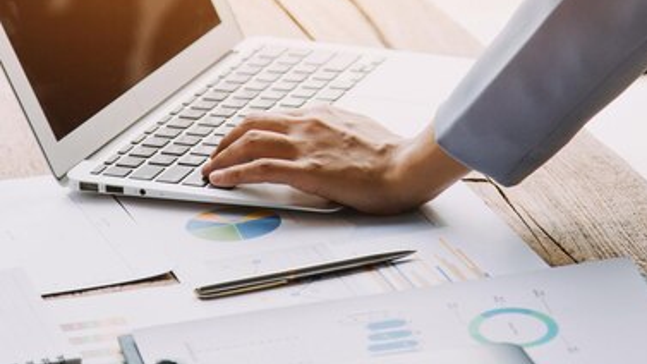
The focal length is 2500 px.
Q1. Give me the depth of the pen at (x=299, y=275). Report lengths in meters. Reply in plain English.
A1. In camera coordinates, the pen at (x=299, y=275) has a depth of 1.497 m.

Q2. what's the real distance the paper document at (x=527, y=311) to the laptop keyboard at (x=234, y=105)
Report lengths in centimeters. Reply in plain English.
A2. Straight-line distance, the paper document at (x=527, y=311) to the laptop keyboard at (x=234, y=105): 42.7 cm.

